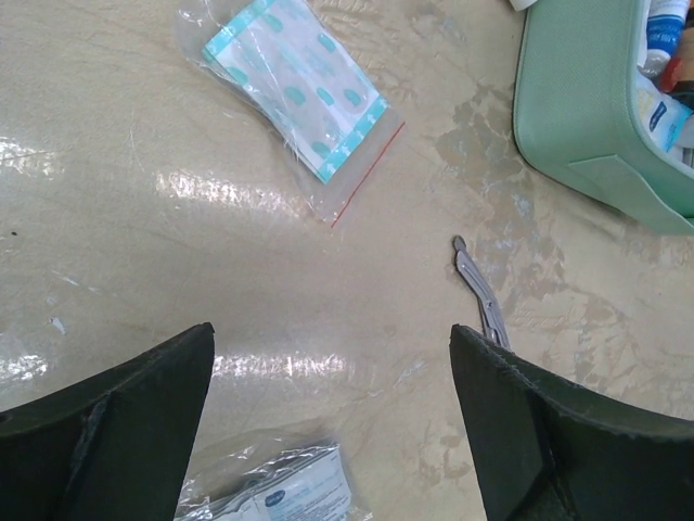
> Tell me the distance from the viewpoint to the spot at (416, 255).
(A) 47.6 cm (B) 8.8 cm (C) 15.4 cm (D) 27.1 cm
(D) 27.1 cm
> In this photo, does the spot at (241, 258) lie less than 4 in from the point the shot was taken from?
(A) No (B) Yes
(A) No
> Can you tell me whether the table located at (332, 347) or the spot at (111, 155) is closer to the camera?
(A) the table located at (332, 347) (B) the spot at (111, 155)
(B) the spot at (111, 155)
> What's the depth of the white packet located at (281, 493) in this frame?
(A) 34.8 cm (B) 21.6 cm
(B) 21.6 cm
